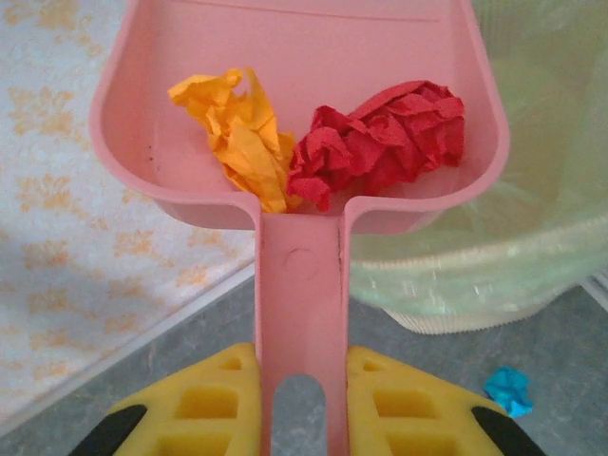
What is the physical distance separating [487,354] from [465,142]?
0.36 metres

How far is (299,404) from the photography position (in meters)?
0.47

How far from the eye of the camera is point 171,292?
0.58m

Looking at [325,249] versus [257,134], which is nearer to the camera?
[325,249]

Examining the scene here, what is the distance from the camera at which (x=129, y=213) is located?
43.7cm

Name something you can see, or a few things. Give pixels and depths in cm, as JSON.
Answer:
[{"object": "red wad", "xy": [380, 142], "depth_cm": 12.3}, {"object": "orange wad", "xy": [235, 128], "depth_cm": 12.2}]

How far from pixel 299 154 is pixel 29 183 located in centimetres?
36.0

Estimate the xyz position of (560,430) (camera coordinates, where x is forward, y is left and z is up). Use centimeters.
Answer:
(37.0, -25.4, -20.7)

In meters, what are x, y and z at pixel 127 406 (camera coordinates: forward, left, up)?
(0.063, 0.031, -0.031)

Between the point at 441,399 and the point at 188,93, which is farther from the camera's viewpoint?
the point at 188,93

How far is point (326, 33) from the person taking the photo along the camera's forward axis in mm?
158

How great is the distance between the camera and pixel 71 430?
22.59 inches

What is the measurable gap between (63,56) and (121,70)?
9.04 inches

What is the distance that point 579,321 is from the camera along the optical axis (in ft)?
1.33

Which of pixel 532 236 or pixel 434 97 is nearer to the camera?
pixel 434 97

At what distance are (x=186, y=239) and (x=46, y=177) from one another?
0.19 meters

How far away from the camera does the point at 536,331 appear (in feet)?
1.36

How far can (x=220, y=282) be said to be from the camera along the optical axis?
1.961 feet
